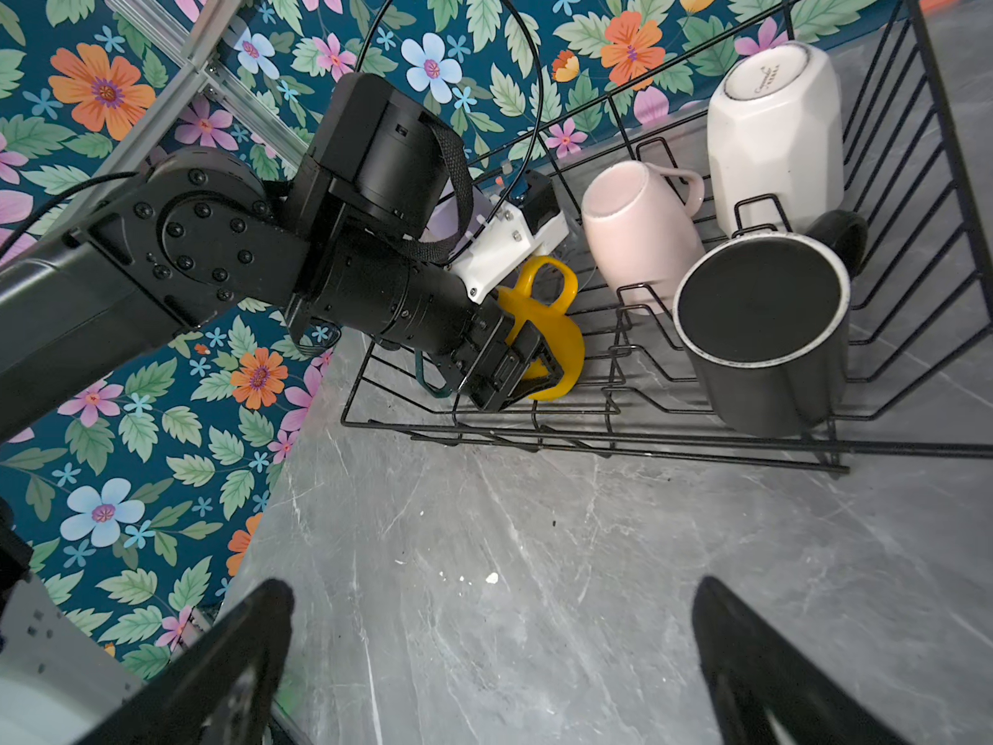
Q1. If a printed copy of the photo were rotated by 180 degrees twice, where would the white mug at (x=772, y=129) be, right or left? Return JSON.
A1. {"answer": "right"}

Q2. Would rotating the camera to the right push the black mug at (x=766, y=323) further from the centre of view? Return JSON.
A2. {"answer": "no"}

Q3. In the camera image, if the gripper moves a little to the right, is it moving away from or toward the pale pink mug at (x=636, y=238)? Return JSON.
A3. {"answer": "toward"}

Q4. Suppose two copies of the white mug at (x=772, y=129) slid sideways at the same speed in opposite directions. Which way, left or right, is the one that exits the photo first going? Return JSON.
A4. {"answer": "right"}

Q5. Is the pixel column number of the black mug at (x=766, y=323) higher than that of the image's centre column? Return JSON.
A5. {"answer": "yes"}

